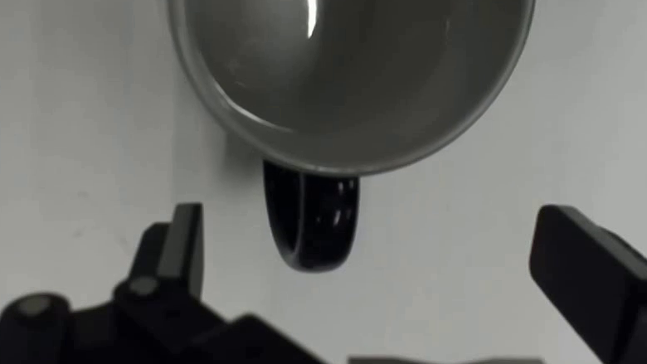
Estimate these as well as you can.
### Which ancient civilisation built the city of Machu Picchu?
The Inca

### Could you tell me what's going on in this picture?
A camera looks down on a light-coloured surface where a cup with a grey interior and a glossy black handle sits. Dark gripper fingers reach in from the lower left and the right, on either side of the handle.

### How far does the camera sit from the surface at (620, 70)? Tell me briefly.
I'd say 269mm.

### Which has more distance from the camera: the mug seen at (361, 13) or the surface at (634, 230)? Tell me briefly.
I'd go with the surface at (634, 230).

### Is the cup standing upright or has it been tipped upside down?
It is upright, with its open top facing the camera.

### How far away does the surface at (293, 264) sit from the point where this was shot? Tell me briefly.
Roughly 202mm.

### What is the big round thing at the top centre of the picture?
A mug

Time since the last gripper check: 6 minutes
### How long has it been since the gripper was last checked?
It has been 6 minutes since the last gripper check.

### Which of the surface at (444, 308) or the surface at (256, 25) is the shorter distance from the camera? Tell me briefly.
The surface at (256, 25) is closer.

